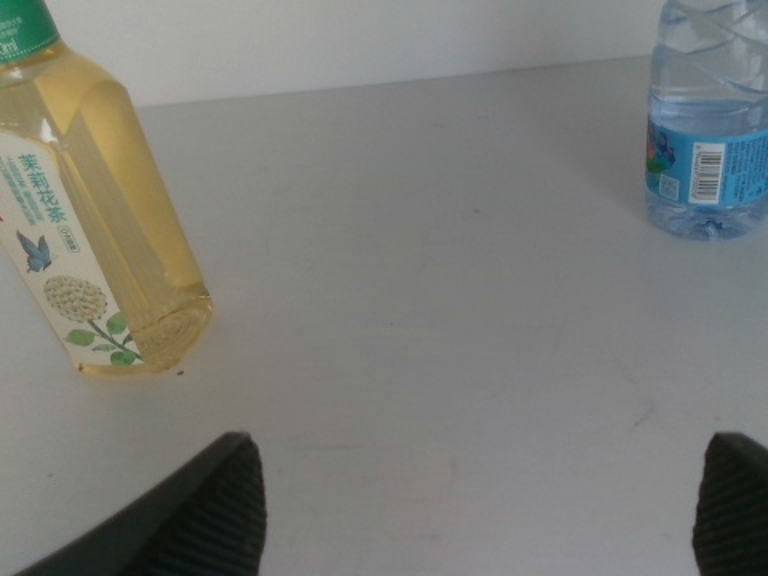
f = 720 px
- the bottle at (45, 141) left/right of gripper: Left.
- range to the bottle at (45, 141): 10.7 inches.
